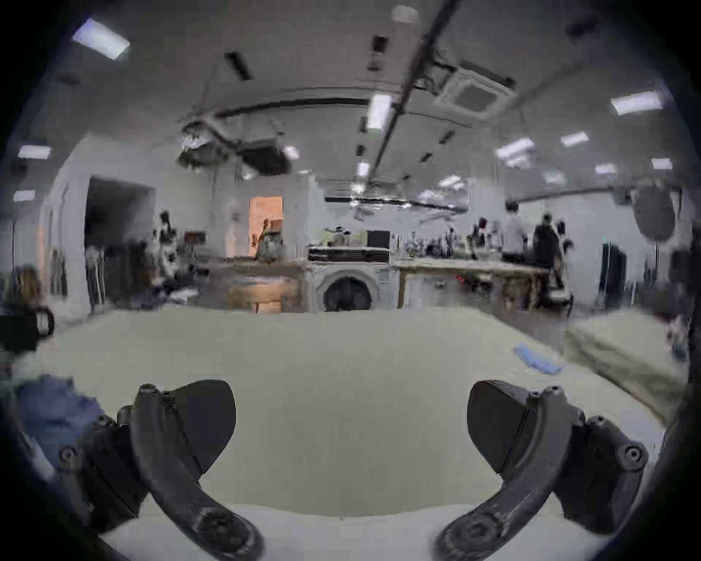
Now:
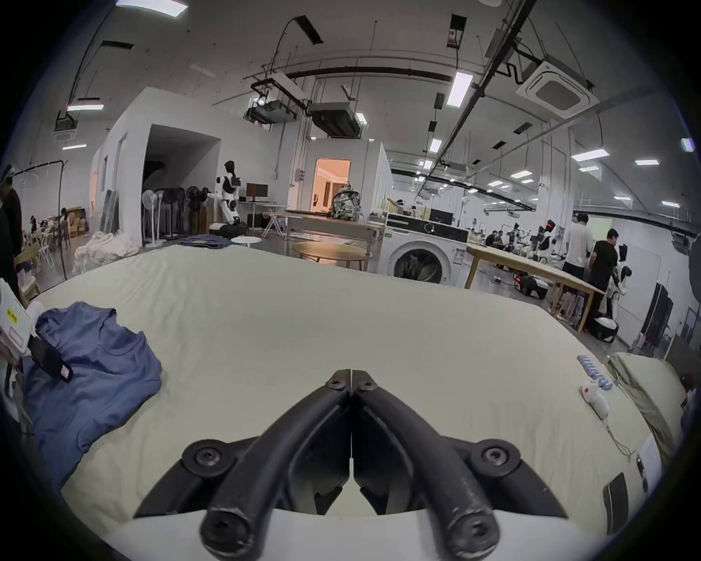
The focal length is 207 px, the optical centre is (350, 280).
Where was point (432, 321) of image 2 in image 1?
[339, 353]
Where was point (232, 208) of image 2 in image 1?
[171, 261]
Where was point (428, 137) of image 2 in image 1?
[357, 161]
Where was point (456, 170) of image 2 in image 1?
[387, 189]
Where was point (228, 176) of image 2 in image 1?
[164, 228]
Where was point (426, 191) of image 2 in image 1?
[363, 214]
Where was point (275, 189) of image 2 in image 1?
[212, 235]
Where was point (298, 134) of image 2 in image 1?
[230, 175]
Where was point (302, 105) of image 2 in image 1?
[233, 145]
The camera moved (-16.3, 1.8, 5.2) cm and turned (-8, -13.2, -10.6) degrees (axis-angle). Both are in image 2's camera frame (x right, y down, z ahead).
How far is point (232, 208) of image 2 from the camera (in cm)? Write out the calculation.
Same point in image 1: (171, 261)
Lens distortion: too large to triangulate
Depth by eye ≈ 332.7 cm
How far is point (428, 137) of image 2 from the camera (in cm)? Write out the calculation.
Same point in image 1: (357, 161)
Lens distortion: too large to triangulate
Depth by eye ≈ 685.9 cm
